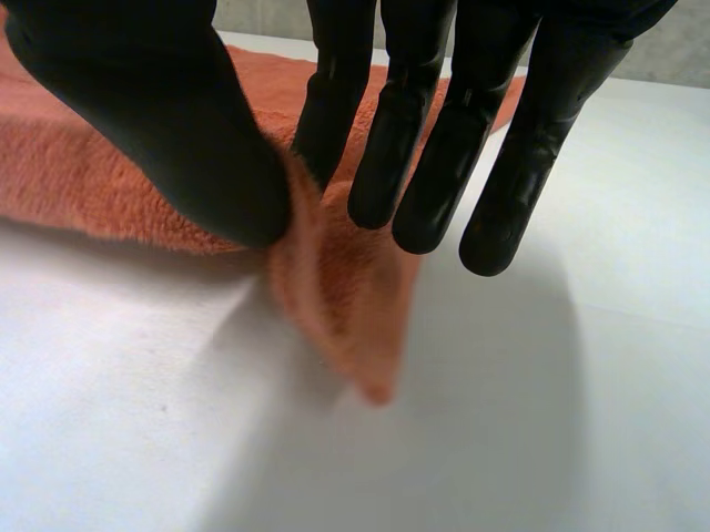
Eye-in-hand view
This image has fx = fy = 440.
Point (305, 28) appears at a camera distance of 0.634 m.
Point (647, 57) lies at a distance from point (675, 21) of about 0.042 m.
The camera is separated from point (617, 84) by 0.533 m.
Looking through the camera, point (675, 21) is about 0.525 m away.
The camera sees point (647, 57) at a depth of 0.549 m.
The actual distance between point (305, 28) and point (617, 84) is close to 0.425 m.
